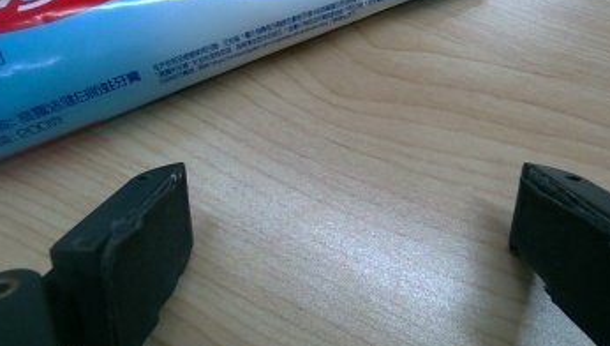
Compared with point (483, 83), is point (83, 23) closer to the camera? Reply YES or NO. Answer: YES
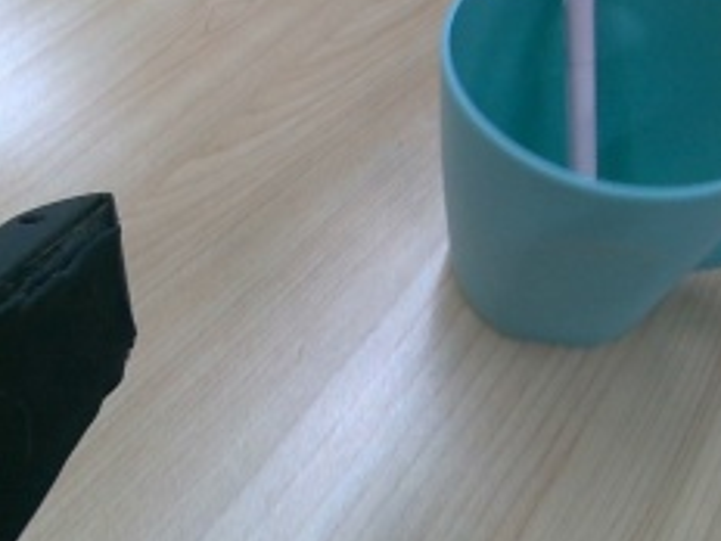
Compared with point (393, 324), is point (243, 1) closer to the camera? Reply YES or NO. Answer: NO
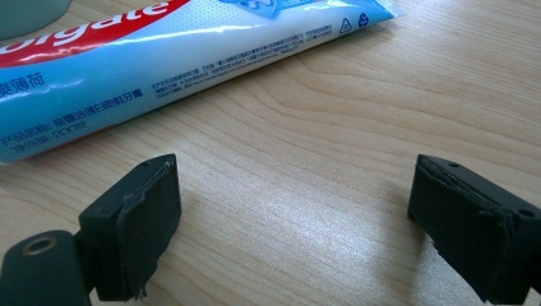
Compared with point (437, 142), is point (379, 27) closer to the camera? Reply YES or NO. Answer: NO
